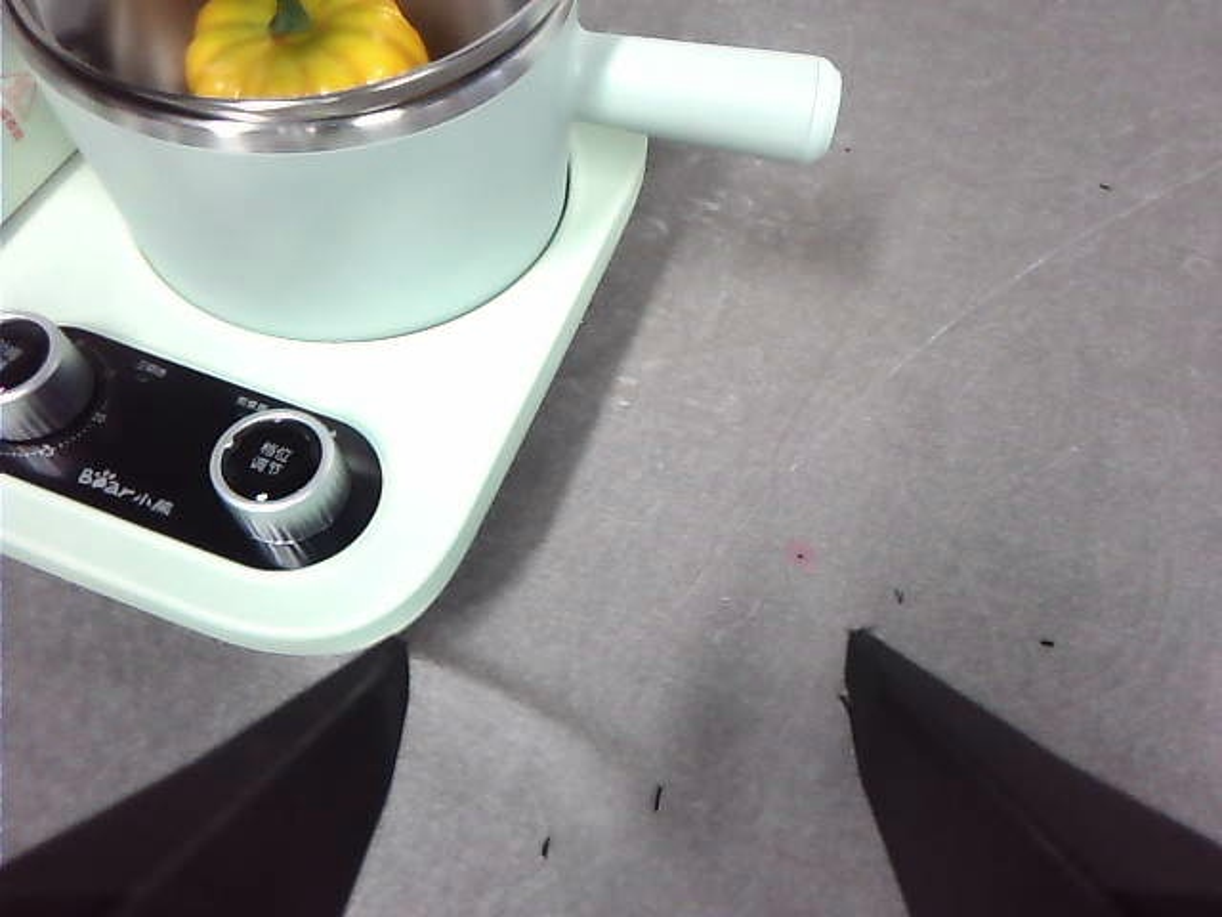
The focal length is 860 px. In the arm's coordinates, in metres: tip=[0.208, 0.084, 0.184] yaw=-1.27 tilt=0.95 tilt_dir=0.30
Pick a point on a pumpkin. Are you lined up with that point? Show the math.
Pumpkin: pixel (304, 41)
Where the gripper would land if it went straight down: (618, 855)
Gap right in the image ≈ -0.104 m
Gap up in the image ≈ 0.214 m
Image right, in the arm's axes = (cos(yaw), sin(yaw)) = (cos(-1.27), sin(-1.27)) = (0.296, -0.955)
Image up, in the arm's axes = (-sin(yaw), cos(yaw)) = (0.955, 0.296)
Move = gap right × image right + gap up × image up = -0.104 × (0.296, -0.955) + 0.214 × (0.955, 0.296) = (0.174, 0.163) m
Goal = tip + move = (0.208, 0.084) + (0.174, 0.163) = (0.382, 0.247) m
Length of the move = √(0.174² + 0.163²) = 0.238 m
Lined up (within 0.02 m)? 0.238 ≥ 0.02, so no
